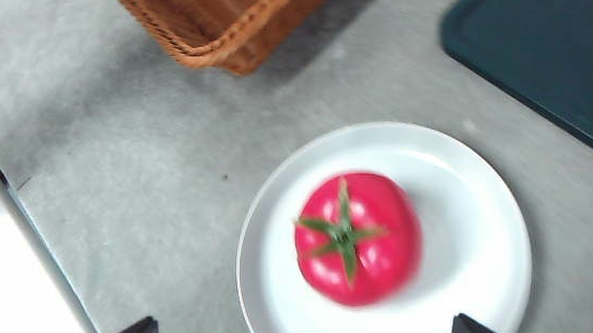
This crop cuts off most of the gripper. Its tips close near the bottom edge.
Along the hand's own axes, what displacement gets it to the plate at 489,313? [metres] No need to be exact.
The gripper should go 0.11 m to the right, 0.09 m down and 0.14 m forward.
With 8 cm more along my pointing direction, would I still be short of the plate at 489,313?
Yes.
